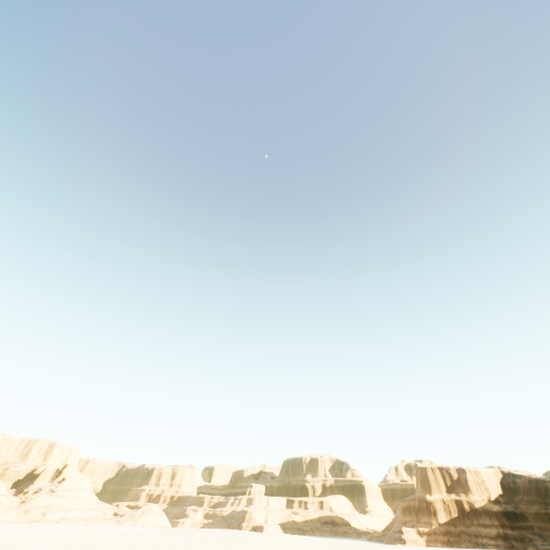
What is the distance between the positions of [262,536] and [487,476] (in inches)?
2133

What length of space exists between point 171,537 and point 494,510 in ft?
223

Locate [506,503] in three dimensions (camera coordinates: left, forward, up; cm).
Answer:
(-5133, 6441, -5034)

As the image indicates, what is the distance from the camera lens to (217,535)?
64454 millimetres

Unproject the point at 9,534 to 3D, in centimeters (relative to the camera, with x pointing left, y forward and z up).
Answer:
(4361, 4681, -4232)

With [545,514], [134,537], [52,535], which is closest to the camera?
[52,535]

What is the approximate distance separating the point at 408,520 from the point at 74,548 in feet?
220

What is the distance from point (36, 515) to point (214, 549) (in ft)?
197

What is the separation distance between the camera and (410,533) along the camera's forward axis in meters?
63.1

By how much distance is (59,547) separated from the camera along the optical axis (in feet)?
116

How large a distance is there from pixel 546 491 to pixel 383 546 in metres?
39.0

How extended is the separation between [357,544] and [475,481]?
31.0 meters

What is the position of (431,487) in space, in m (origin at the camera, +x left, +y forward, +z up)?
(-37.06, 68.85, -50.19)

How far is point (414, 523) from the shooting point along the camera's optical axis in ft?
214

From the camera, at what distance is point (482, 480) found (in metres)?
67.4

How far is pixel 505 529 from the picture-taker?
59.4 meters

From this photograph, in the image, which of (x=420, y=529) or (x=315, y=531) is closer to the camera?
(x=420, y=529)

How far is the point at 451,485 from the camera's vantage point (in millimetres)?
68131

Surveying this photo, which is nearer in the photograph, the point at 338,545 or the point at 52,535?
the point at 52,535

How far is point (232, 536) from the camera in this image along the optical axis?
6373cm

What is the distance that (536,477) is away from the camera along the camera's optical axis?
2617 inches

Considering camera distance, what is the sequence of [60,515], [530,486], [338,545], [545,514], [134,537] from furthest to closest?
[60,515] > [530,486] > [545,514] > [338,545] > [134,537]

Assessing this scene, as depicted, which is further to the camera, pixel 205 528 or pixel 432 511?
pixel 205 528
